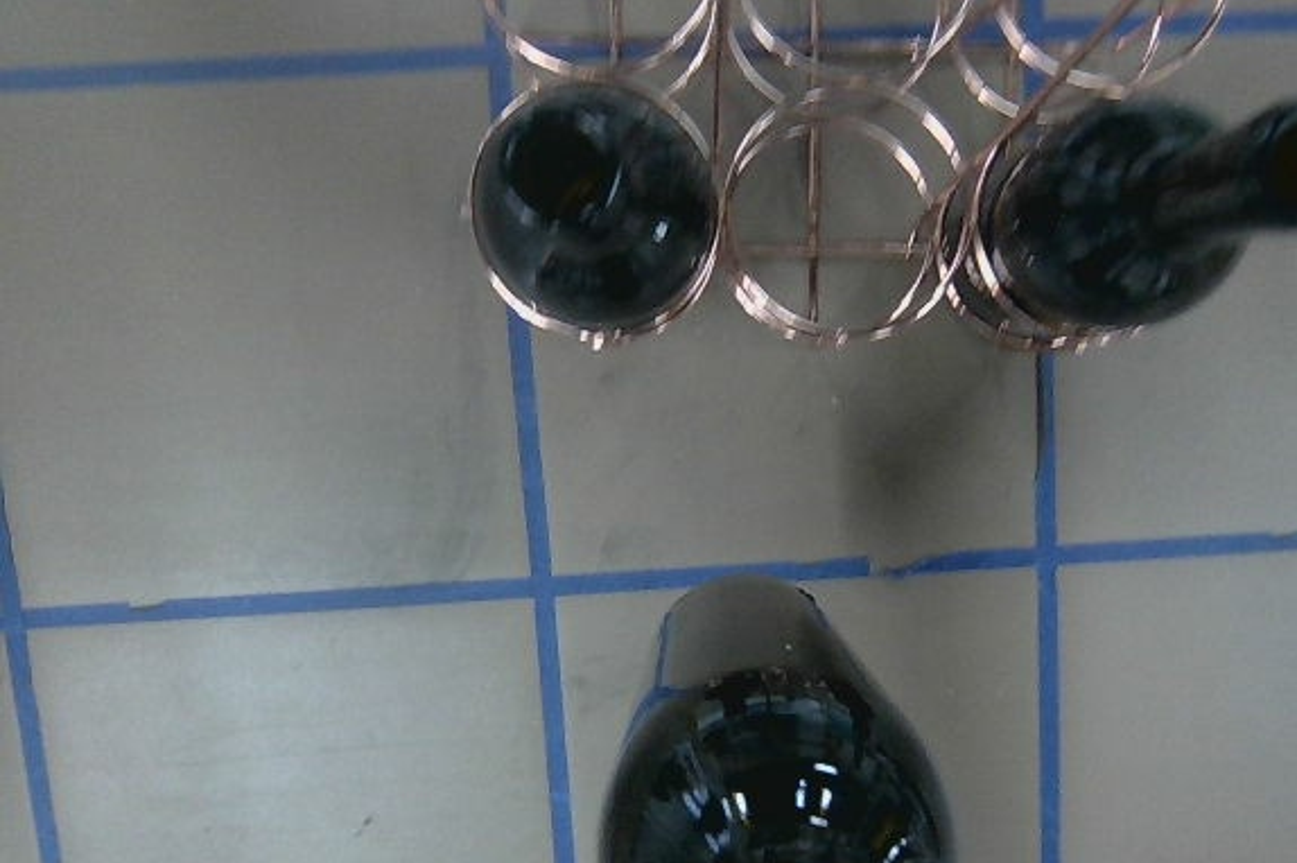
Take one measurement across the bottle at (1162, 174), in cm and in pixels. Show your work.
Physical size ≈ 6.0 cm
Endpoints: (1120, 105), (1224, 277)
Size in pixels = sqrt((1224 - 1120)^2 + (277 - 105)^2) = 201 px
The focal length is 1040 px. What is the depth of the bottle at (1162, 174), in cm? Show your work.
Depth = focal length * physical size / size in pixels = 1040 * 6.0 / 201 = 31.0 cm
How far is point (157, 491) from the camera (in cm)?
47.5
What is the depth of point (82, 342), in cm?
46.4
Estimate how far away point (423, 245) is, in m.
0.464
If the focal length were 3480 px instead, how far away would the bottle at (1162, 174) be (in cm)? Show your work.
Depth = focal length * physical size / size in pixels = 3480 * 6.0 / 201 = 103.9 cm
